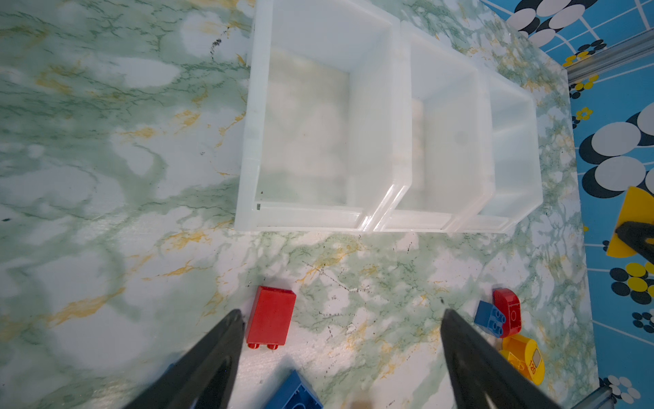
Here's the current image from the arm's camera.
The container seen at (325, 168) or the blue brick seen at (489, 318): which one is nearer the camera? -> The container
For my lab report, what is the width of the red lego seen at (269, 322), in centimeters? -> 3.4 cm
